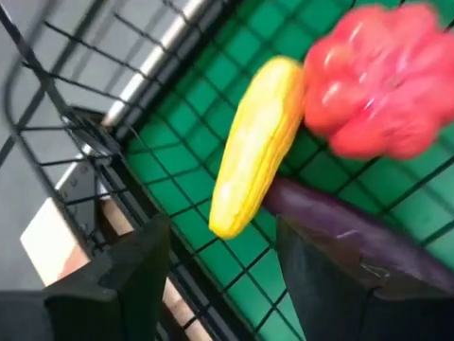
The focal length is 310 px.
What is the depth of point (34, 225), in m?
0.37
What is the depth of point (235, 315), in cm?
25.0
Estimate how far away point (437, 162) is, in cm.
18.6
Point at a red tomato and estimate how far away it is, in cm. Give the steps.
Pixel: (387, 67)
Edges: (335, 29), (437, 132)
Apparent size = sqrt((437 - 335)**2 + (132 - 29)**2) = 145 px
Physical size ~ 7.1 cm
Depth = focal length * physical size / apparent size = 310 * 7.1 / 145 = 15.2 cm
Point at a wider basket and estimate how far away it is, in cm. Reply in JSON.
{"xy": [149, 165], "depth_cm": 28.5}
